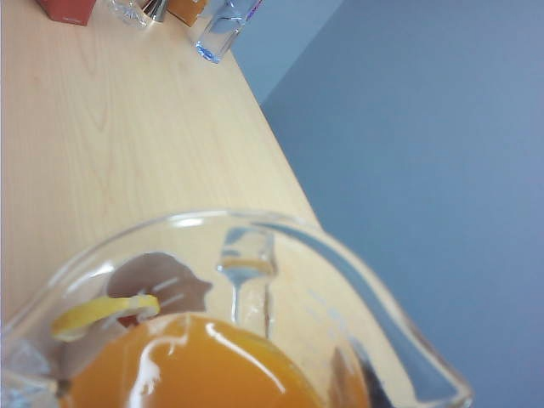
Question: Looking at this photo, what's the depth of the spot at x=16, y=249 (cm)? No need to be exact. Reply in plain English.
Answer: The spot at x=16, y=249 appears at a camera distance of 33 centimeters.

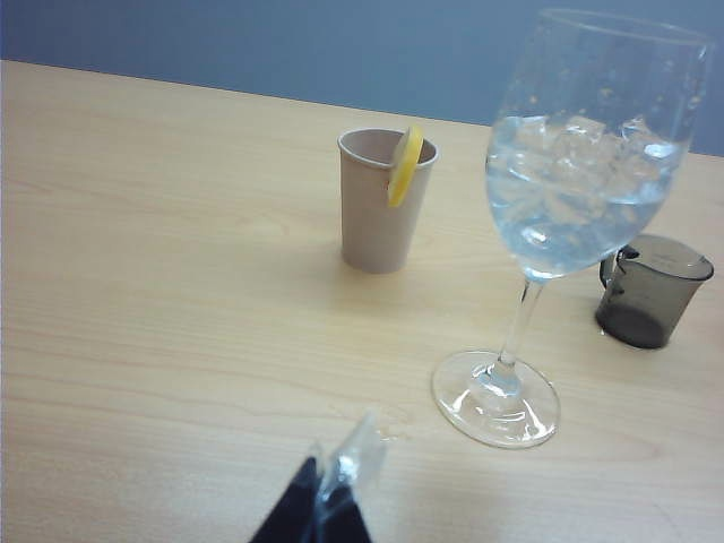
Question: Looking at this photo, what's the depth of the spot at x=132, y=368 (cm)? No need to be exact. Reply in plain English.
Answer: The spot at x=132, y=368 appears at a camera distance of 29 centimeters.

